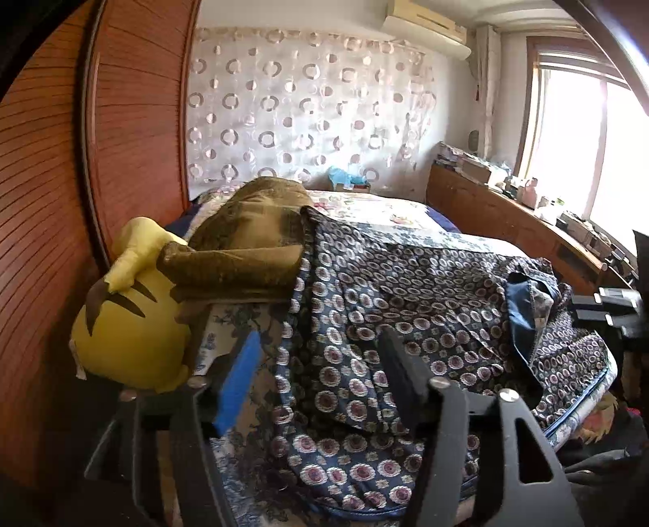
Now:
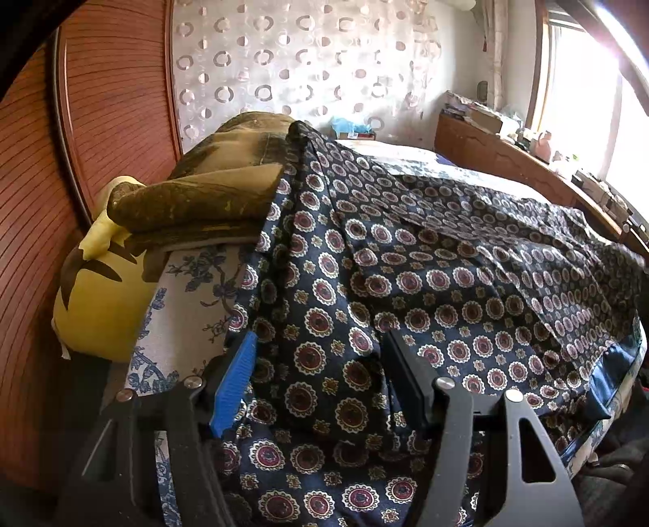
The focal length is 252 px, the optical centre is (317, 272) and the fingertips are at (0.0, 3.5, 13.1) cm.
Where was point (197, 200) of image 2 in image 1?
[243, 270]
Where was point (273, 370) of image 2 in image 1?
[304, 392]
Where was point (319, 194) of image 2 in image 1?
[328, 268]
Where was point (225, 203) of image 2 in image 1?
[264, 274]
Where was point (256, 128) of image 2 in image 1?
[274, 198]
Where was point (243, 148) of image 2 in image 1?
[270, 223]
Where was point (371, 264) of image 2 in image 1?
[359, 322]
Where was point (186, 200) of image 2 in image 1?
[234, 269]
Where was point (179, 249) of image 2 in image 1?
[219, 303]
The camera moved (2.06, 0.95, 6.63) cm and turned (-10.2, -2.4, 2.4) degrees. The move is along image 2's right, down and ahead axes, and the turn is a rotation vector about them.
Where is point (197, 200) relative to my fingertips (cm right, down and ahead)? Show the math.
Same point in image 1: (243, 270)
Lens distortion: too large to triangulate
Depth by eye ≈ 14.3 cm
Right of the camera ≈ -7.7 cm
Down from the camera ≈ -4.6 cm
From the fingertips = (right, down, depth) - fingertips = (-7.7, -4.6, 14.3) - (0.0, 3.5, 13.1) = (-7.7, -8.1, 1.2) cm
Between the fingers? no
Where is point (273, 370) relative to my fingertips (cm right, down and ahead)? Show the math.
Same point in image 1: (304, 392)
Lens distortion: small
Without the rotation = (304, 392) rotated by (10.2, 2.4, -2.4) degrees = (319, 341)
Disparity in x = 319 - 273 = 46 px
Pixels from centre = 319 - 317 = 2 px
Depth = (focal length * move right - pixels from centre * move ahead) / disparity = (252 * 2.06 - 2 * 6.63) / 46 = (519.12 - 13.26) / 46 = 505.86 / 46 = 11.0 cm
Right of the camera ≈ -2.0 cm
Down from the camera ≈ 4.6 cm
From the fingertips = (right, down, depth) - fingertips = (-2.0, 4.6, 11.0) - (0.0, 3.5, 13.1) = (-2.0, 1.1, -2.1) cm
Between the fingers? maybe
